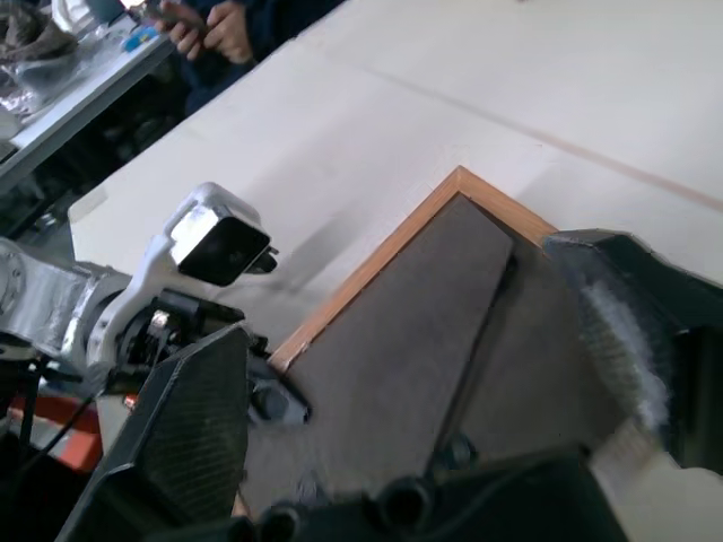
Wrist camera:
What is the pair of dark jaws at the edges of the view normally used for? Gripping and holding objects
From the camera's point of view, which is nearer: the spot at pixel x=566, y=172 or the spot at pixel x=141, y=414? The spot at pixel x=141, y=414.
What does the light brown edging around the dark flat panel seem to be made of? It seems to be made of wood.
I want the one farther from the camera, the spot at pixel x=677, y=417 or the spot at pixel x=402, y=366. The spot at pixel x=402, y=366.
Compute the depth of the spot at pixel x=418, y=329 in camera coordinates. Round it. 20 cm.
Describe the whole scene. A robot gripper's dark fingers reach over a pale tabletop, where a dark panel with a light brown border lies. Another robot arm with a silver and black device on it comes in from the left. In the background, a person's hands are visible near a cluttered second table.
